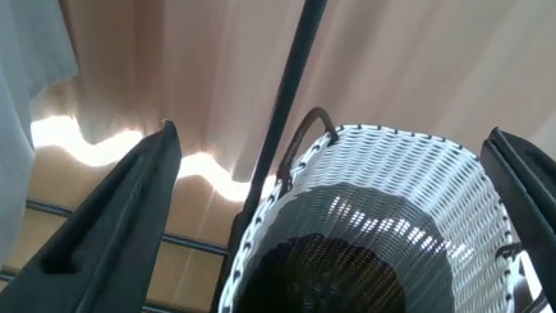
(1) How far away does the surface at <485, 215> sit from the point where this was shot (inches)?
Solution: It's 24.6 in away.
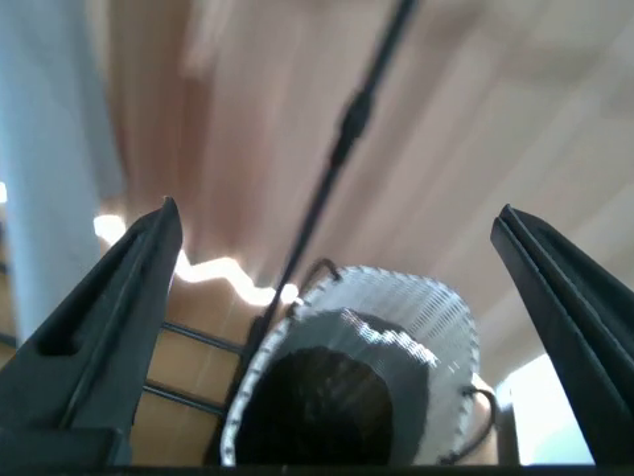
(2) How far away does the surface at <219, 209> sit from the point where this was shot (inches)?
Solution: It's 43.0 in away.
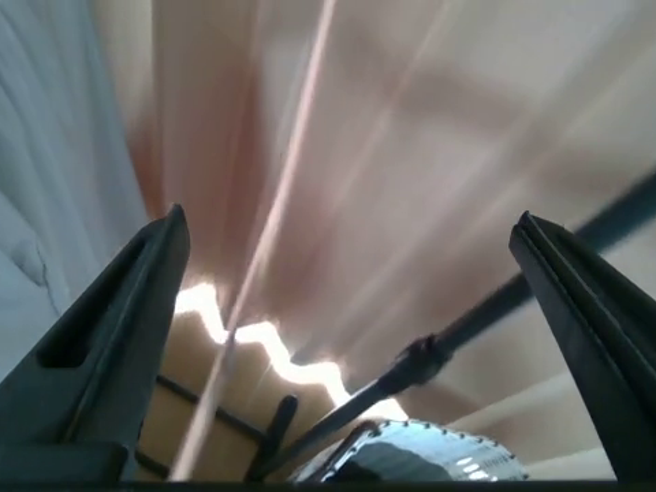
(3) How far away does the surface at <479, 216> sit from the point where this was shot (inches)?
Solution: It's 25.2 in away.
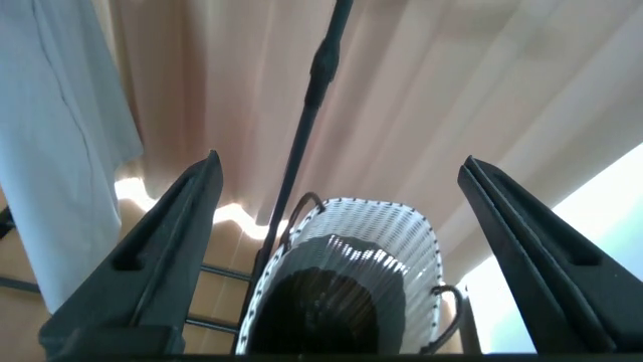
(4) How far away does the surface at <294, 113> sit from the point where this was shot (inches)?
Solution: It's 33.6 in away.
